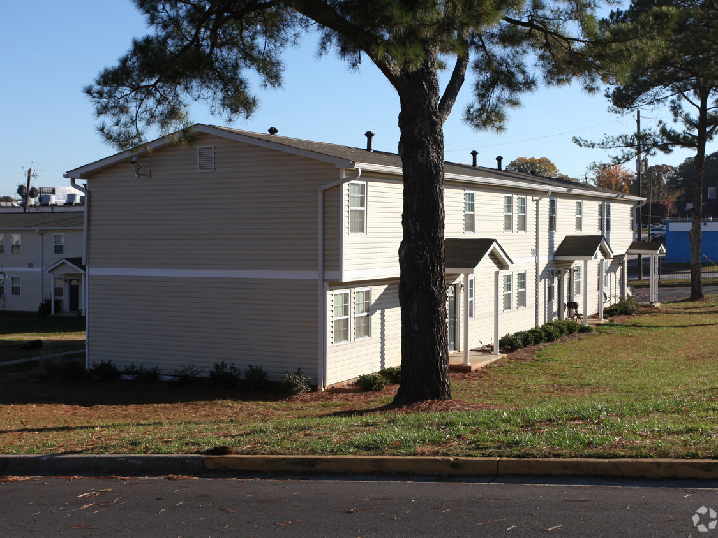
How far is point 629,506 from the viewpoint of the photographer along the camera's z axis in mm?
6065

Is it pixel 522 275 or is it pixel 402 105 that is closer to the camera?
pixel 402 105

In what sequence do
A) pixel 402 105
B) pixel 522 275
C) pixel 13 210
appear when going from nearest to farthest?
1. pixel 402 105
2. pixel 522 275
3. pixel 13 210

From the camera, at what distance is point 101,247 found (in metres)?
19.6

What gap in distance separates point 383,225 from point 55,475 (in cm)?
1119

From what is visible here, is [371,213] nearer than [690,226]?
Yes

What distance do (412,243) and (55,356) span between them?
1591 centimetres

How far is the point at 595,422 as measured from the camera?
8596 millimetres

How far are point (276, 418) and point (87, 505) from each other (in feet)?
18.4

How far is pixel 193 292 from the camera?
18.1m

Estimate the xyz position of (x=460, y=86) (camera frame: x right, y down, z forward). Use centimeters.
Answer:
(202, -364, 1366)

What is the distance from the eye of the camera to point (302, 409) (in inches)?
541

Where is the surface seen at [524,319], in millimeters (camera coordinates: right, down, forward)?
(6328, 1911, 26178)

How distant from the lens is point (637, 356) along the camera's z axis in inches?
812

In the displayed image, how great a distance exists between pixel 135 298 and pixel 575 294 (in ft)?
67.1

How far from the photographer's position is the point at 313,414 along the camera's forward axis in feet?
42.5

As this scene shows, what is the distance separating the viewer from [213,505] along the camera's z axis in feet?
22.3

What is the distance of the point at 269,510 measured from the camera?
21.5ft

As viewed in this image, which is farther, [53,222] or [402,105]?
[53,222]

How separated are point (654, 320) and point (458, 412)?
22.6 meters

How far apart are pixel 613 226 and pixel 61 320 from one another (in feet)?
95.8

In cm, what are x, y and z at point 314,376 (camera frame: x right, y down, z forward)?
(-106, 258, 1647)

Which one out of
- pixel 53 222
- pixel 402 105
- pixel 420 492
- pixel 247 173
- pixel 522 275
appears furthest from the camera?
pixel 53 222
